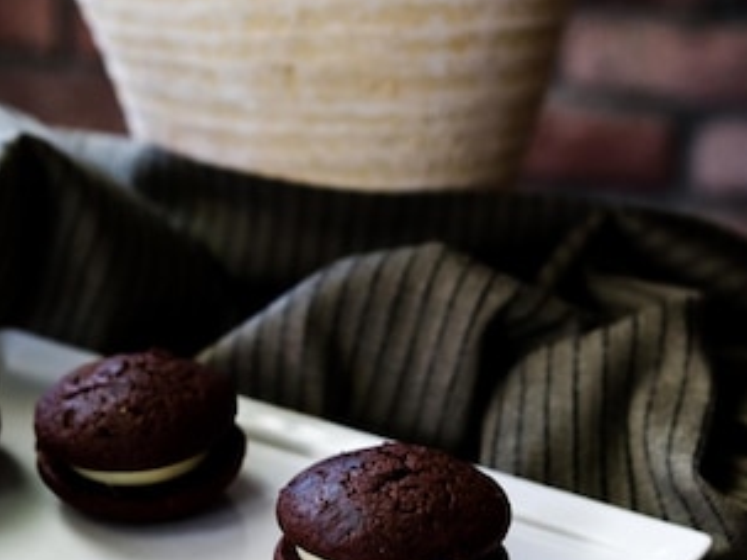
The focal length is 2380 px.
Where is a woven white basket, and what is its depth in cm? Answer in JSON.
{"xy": [334, 1], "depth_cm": 80.1}
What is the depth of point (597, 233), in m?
0.808
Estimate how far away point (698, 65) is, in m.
1.060
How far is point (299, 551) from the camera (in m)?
0.640
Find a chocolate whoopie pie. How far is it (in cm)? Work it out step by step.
Location: (393, 541)
Edges: (282, 536), (504, 548)
Span in the image = √((504 − 282)² + (548 − 536)²) = 222 px
Real span ≈ 5.8 cm
Depth = focal length × real span / span in the image = 2380 × 5.8 / 222 = 62.2 cm
